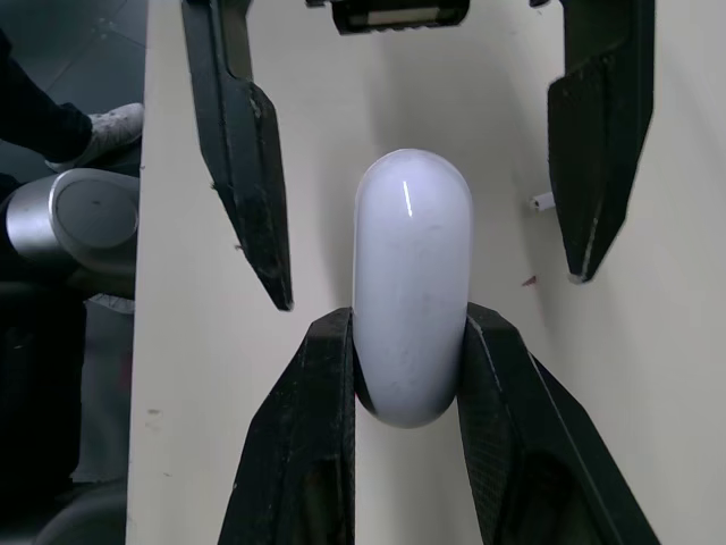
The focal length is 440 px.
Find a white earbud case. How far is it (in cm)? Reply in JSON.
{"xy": [412, 285], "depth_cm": 7.3}
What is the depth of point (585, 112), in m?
0.097
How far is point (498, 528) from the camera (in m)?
0.065
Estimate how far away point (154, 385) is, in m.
0.179
